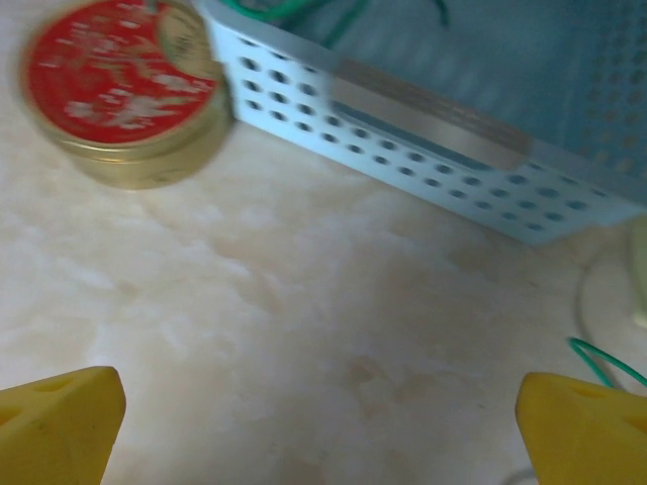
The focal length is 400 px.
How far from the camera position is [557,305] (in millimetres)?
218

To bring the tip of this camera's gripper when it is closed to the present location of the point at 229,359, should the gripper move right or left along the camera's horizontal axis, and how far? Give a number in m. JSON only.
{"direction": "left", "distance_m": 0.042}

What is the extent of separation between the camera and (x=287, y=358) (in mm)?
193

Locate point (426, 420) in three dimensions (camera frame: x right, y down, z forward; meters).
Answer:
(0.053, 0.084, 0.190)

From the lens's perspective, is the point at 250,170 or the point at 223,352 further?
the point at 250,170

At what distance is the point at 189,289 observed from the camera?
198 millimetres

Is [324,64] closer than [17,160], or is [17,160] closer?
[324,64]

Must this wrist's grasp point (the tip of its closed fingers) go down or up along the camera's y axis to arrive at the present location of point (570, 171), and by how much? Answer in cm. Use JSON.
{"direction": "up", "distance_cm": 6.2}

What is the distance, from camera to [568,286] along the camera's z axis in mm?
222

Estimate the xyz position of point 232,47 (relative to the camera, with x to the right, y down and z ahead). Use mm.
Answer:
(-36, -85, 170)

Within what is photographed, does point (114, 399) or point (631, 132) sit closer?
point (114, 399)

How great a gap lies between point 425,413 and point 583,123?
195 mm

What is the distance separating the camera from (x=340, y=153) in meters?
0.218

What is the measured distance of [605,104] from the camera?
0.738ft

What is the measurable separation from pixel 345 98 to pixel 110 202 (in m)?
0.135

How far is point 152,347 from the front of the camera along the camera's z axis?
0.187 m

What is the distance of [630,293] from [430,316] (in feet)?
0.401

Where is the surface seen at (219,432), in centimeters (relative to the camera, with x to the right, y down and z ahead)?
(-4.4, 8.4, 17.8)

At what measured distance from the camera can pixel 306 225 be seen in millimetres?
216

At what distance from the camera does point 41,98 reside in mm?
179

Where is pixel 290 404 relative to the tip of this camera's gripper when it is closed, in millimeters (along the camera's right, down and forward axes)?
(-13, 40, 92)

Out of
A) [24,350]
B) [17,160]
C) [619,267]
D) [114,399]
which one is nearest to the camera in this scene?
[114,399]

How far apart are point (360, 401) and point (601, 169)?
0.141 metres

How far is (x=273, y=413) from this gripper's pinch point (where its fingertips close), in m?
0.102

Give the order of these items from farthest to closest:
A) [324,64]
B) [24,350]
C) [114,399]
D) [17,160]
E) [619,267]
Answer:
[619,267] > [17,160] > [24,350] > [324,64] > [114,399]

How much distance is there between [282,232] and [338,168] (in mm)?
52

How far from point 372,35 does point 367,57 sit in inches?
0.75
